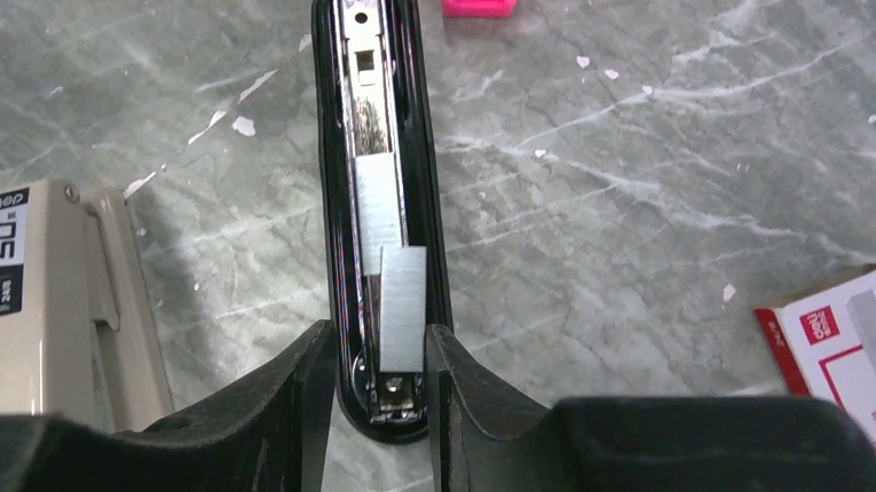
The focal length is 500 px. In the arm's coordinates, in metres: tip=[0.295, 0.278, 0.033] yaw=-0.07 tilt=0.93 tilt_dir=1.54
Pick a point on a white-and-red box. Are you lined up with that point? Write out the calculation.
White-and-red box: at (820, 320)
Where the gripper would land if it went straight down: (380, 334)
Gap right in the image ≈ 0.136 m
Gap up in the image ≈ 0.004 m
Image right, in the arm's axes = (cos(yaw), sin(yaw)) = (cos(-0.07), sin(-0.07)) = (0.998, -0.070)
Image up, in the arm's axes = (-sin(yaw), cos(yaw)) = (0.070, 0.998)
Move = gap right × image right + gap up × image up = 0.136 × (0.998, -0.070) + 0.004 × (0.070, 0.998) = (0.136, -0.006) m
Target = tip + move = (0.295, 0.278) + (0.136, -0.006) = (0.431, 0.272) m
Distance to move = √(0.136² + (-0.006)²) = 0.136 m
Lined up (within 0.02 m)? 0.136 ≥ 0.02, so no
